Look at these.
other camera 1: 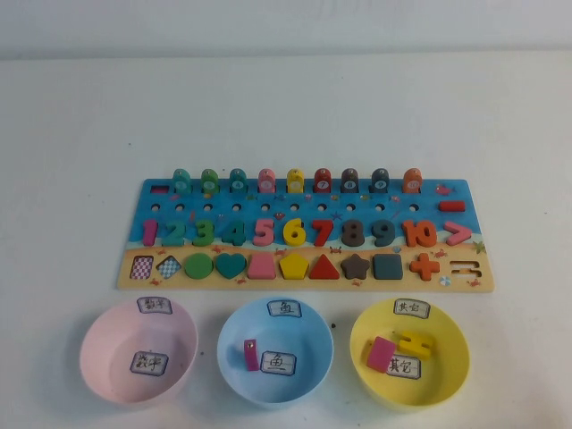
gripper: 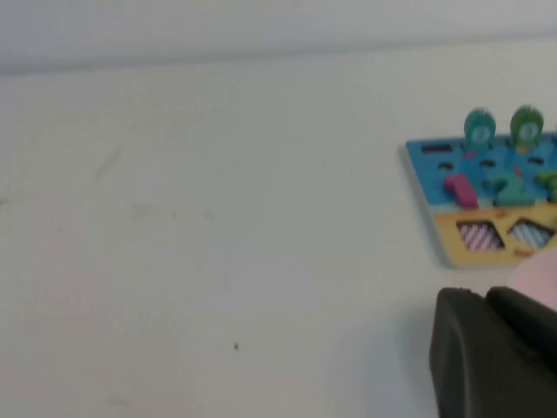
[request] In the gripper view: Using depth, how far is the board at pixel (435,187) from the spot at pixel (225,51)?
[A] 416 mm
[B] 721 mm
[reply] [A]
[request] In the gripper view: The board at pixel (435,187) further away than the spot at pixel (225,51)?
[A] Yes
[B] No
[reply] [B]
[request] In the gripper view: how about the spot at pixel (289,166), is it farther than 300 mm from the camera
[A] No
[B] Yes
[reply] [B]
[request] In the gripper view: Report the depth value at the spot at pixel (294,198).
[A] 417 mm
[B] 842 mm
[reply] [A]
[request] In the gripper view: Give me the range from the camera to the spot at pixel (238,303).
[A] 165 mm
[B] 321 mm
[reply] [B]
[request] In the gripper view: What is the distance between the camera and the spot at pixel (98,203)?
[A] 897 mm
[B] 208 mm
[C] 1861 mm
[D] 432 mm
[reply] [D]
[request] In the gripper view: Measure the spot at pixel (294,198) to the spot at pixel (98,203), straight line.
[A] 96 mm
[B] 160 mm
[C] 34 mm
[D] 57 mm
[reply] [B]
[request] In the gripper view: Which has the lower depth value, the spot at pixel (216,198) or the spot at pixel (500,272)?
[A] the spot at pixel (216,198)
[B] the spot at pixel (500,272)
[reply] [B]
